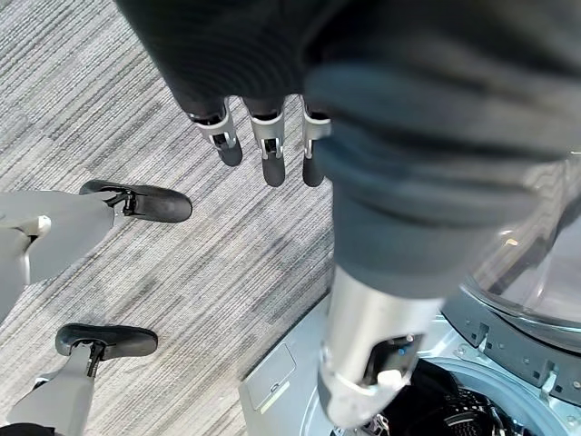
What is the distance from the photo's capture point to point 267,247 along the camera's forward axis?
0.65 metres

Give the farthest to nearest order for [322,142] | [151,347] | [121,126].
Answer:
[151,347] → [121,126] → [322,142]

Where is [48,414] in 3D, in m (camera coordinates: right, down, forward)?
(-0.315, 0.228, 0.358)

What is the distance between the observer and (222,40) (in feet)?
0.19

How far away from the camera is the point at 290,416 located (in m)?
0.54

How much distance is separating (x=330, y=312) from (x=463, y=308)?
0.41 meters

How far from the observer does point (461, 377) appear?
43.8cm

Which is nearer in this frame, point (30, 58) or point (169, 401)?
point (30, 58)

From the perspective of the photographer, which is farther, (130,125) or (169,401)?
(169,401)

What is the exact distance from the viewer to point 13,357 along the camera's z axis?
0.53 meters

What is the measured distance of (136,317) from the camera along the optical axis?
588 millimetres

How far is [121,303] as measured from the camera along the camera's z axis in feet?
1.87

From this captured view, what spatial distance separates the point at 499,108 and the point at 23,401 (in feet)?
1.82

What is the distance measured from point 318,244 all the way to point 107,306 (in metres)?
0.46

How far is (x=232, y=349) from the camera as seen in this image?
0.69 m

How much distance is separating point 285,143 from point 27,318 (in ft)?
1.93

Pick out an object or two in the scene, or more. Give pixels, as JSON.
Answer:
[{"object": "washer", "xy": [272, 381]}]

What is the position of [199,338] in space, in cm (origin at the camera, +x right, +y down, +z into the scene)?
(-22.2, 23.5, 64.7)
